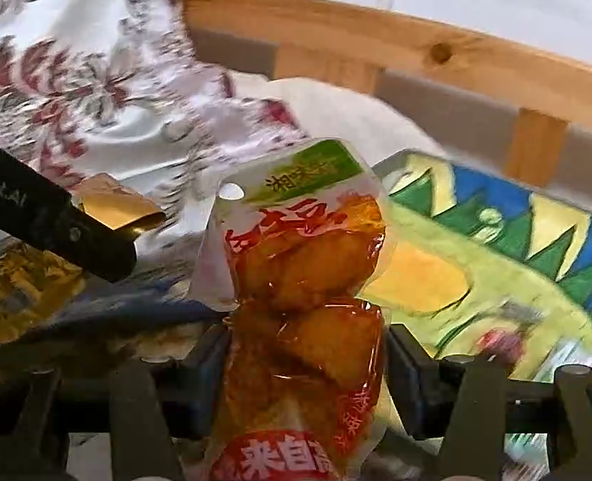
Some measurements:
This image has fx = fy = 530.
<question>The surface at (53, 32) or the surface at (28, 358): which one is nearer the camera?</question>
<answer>The closer one is the surface at (28, 358).</answer>
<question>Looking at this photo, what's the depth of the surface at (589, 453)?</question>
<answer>5.9 cm or so.</answer>
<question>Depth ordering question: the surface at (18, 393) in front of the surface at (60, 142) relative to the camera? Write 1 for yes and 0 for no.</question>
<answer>1</answer>
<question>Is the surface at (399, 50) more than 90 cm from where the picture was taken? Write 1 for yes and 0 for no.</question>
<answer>0</answer>
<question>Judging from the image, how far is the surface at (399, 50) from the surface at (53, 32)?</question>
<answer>Around 32.4 cm.</answer>
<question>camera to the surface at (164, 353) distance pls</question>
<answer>Looks like 26.6 cm.</answer>
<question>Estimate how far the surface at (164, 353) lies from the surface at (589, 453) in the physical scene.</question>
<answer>Around 23.4 cm, point to point.</answer>
